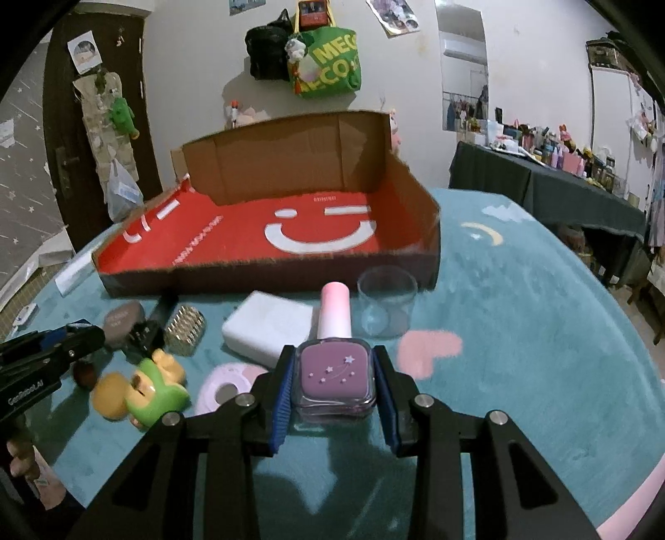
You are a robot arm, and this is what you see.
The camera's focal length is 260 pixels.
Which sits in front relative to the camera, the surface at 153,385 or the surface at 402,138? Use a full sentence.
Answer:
Looking at the surface at 153,385 and the surface at 402,138, the camera sits closer to the surface at 153,385.
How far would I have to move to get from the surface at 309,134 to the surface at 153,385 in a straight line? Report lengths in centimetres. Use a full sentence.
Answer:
The real-world distance between the surface at 309,134 and the surface at 153,385 is approximately 38.4 centimetres.
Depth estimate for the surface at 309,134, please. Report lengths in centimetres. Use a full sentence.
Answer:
Along the camera's viewing axis, the surface at 309,134 is 34.6 centimetres out.
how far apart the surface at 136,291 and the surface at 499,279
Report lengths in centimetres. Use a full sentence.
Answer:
distance from the surface at 136,291 to the surface at 499,279 is roughly 37.4 centimetres
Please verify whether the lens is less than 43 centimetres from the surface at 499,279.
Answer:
Yes
